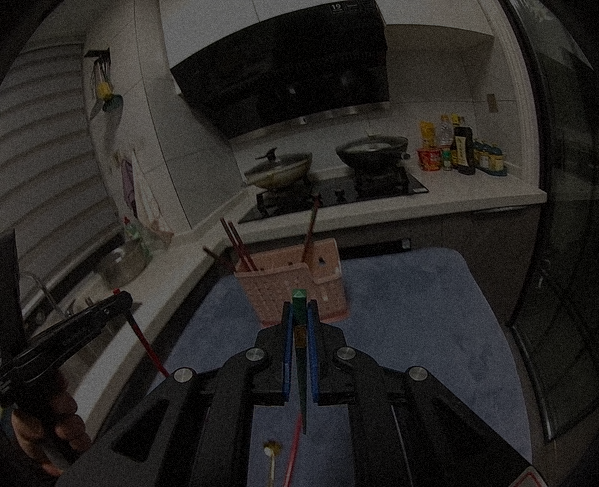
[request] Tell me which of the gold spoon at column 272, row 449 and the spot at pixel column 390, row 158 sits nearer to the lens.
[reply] The gold spoon at column 272, row 449
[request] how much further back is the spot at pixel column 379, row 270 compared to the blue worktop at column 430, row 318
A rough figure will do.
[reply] 164 mm
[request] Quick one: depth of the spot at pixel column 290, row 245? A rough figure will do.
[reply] 832 mm
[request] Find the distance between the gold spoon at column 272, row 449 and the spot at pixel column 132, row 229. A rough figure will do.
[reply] 1091 mm
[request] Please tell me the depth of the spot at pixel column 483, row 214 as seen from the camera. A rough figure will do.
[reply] 626 mm
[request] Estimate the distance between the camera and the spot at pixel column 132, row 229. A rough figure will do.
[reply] 899 mm
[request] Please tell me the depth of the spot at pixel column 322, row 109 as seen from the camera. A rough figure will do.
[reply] 995 mm
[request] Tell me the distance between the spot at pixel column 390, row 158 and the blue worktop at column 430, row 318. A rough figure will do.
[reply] 668 mm
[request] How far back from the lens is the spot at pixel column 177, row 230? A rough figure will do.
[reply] 901 mm
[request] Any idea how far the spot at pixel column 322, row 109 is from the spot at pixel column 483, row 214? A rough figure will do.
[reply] 867 mm
